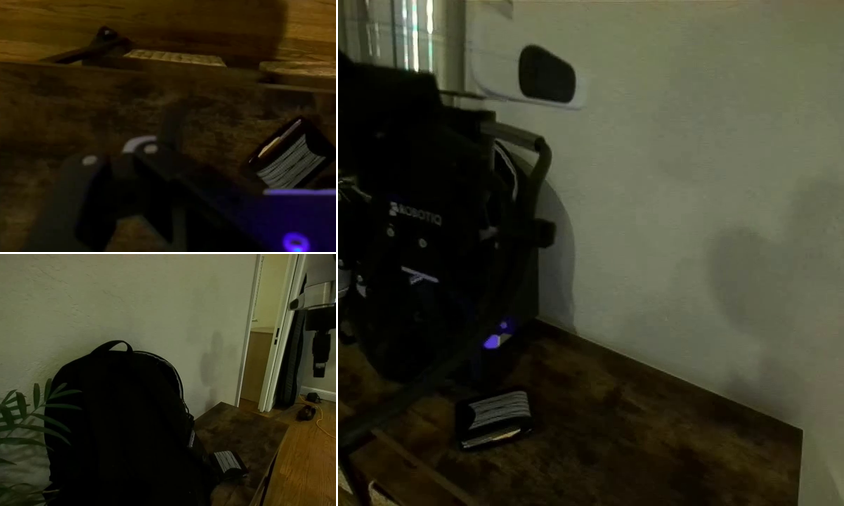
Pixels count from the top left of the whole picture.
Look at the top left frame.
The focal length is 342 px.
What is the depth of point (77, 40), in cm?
123.3
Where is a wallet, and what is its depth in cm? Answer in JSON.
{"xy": [294, 155], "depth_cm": 49.9}
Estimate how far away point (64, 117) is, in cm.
50.1
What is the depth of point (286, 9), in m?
1.245
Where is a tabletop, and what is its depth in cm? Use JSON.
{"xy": [50, 115], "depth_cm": 50.0}
